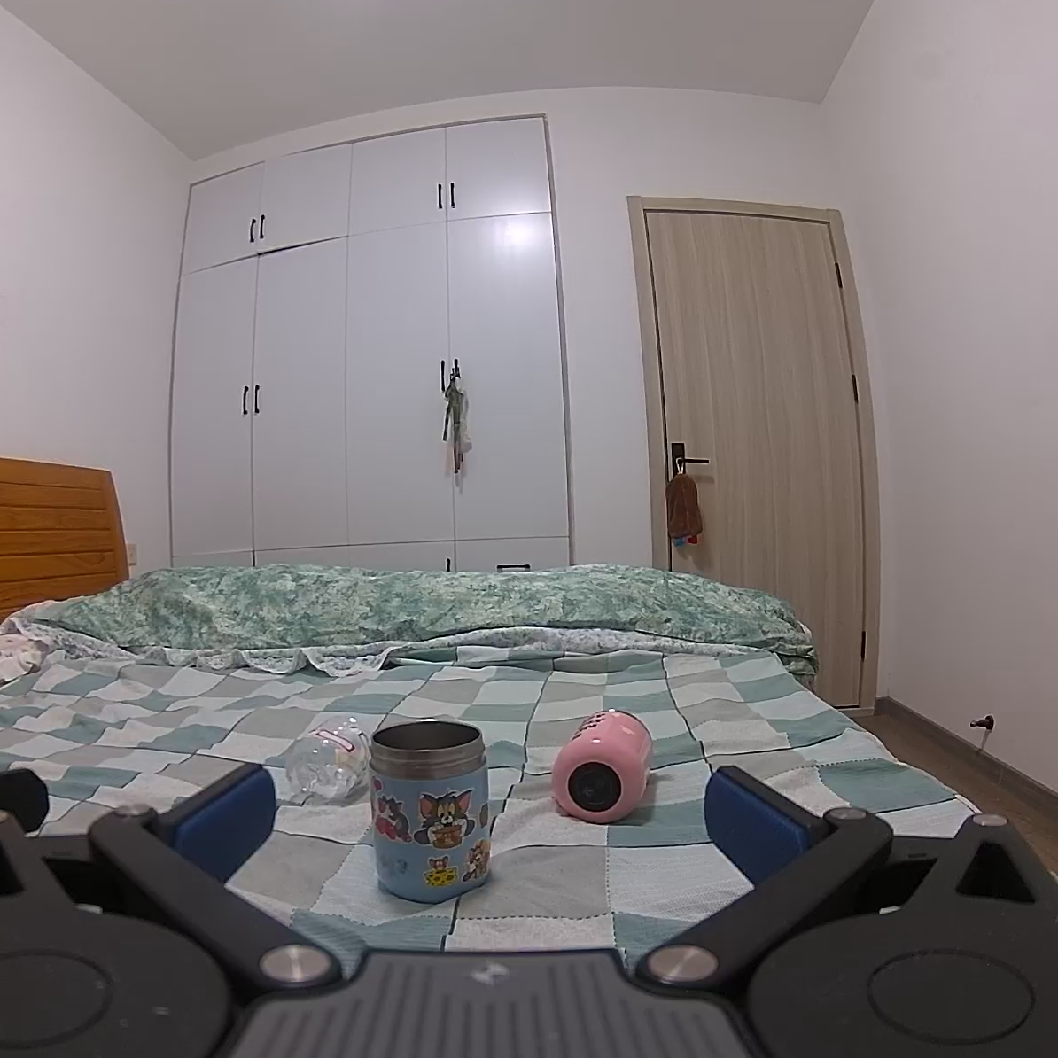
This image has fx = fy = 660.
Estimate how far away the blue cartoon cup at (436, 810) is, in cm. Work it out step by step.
Real size ≈ 7.2 cm
Opposite edges: (373, 814), (488, 807)
Size in pixels = √((488 − 373)² + (814 − 807)²) = 115 px
Distance = focal length × real size ÷ size in pixels = 660 × 7.2 ÷ 115 = 41.3 cm
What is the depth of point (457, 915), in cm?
35.4
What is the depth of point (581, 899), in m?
0.37
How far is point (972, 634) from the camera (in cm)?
156.9
